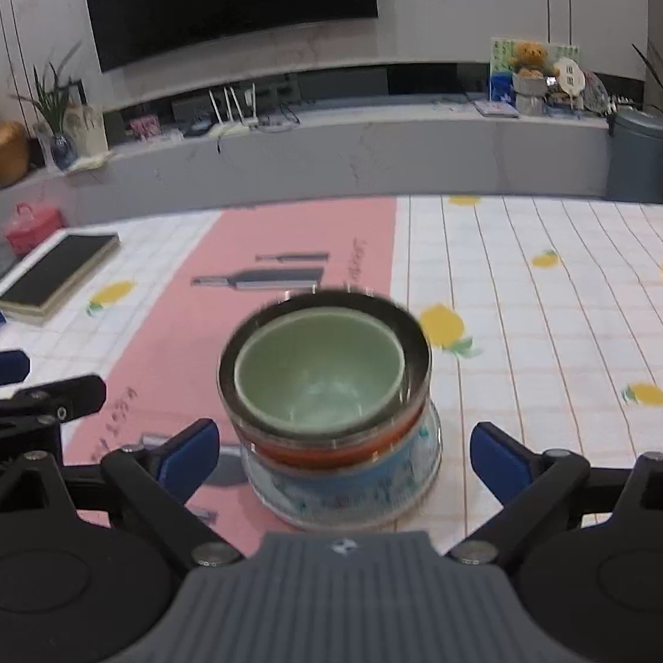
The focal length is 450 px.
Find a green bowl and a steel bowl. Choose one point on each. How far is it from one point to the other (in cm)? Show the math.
Green bowl: pixel (318, 372), depth ≈ 28.8 cm
Steel bowl: pixel (358, 444), depth ≈ 22.3 cm
Gap in the image plane ≈ 3.9 cm
Depth gap = 28.8 - 22.3 = 6.5 cm
Distance = √(gap in the image plane² + depth gap²) = √(3.9² + 6.5²) = 7.6 cm
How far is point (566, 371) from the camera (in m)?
0.383
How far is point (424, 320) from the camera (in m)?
0.460
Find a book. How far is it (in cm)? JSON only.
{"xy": [52, 278], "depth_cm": 58.9}
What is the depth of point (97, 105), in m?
1.712
